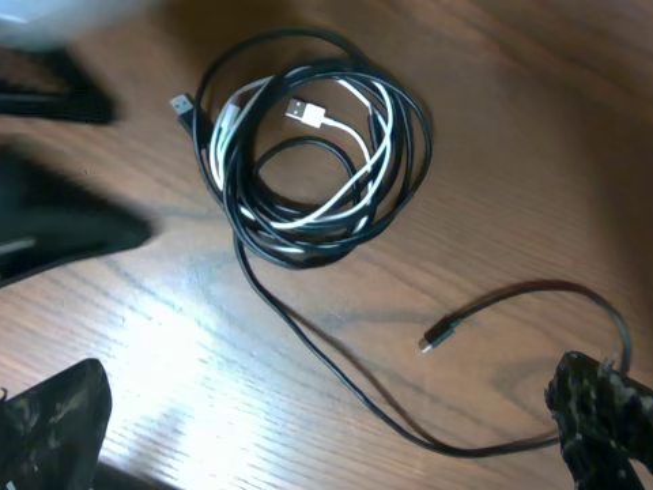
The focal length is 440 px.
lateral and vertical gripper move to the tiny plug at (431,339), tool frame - 3 inches to the right, 5 inches down.
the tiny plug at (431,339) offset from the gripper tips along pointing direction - 8 inches.
